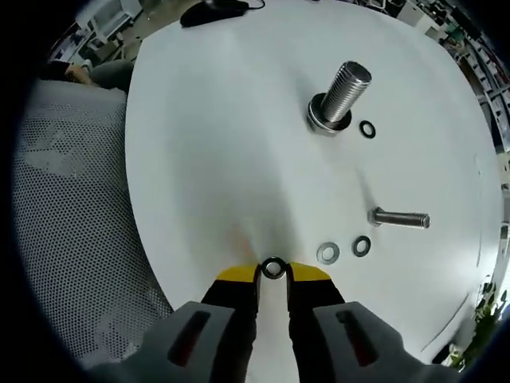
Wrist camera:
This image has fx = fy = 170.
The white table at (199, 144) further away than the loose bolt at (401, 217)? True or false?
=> true
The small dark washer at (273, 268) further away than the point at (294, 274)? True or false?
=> true
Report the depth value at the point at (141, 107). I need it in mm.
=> 139 mm or so.
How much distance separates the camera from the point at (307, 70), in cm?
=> 13.9 cm or so.
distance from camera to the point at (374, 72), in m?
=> Estimated at 0.140 m.
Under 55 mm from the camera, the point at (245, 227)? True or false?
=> false
